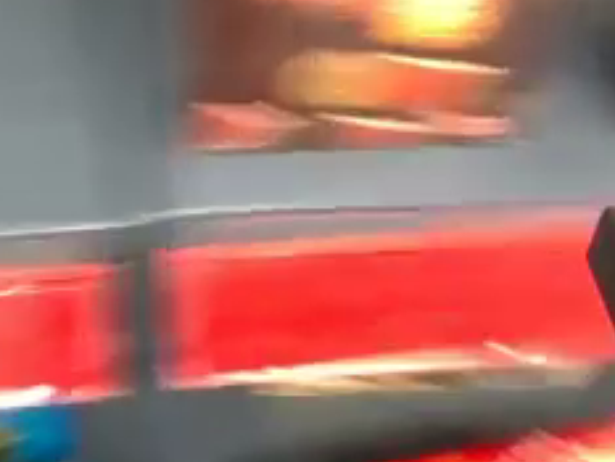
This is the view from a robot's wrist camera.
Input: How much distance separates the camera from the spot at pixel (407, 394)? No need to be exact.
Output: 67cm.
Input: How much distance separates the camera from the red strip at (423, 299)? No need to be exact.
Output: 25cm.
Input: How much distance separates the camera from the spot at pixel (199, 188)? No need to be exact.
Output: 24cm.
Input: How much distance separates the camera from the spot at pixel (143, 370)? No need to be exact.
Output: 24cm.
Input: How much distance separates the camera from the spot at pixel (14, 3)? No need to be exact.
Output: 28cm.
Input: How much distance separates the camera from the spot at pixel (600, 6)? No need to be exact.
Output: 31cm.
